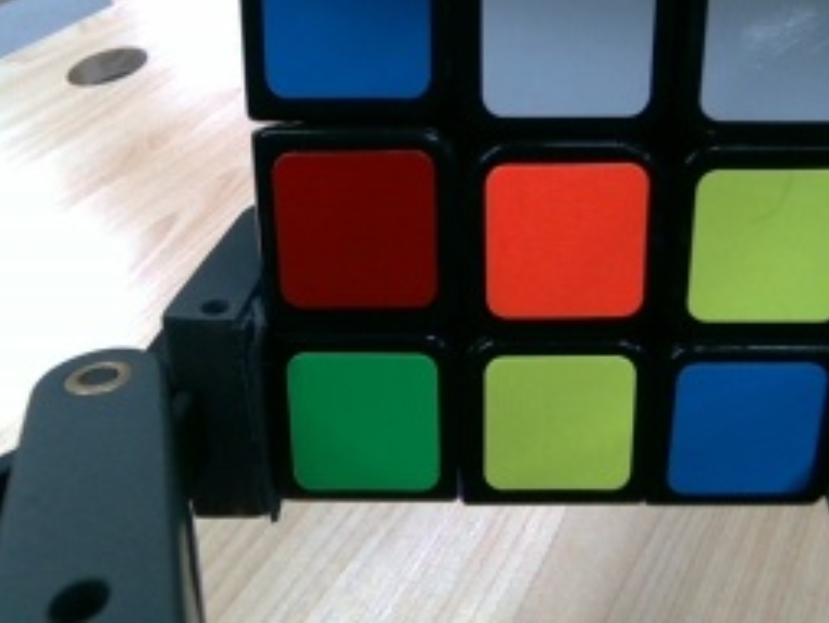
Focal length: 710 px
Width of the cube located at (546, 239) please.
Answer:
approx. 0.017 metres
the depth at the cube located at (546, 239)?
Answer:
approx. 0.073 metres
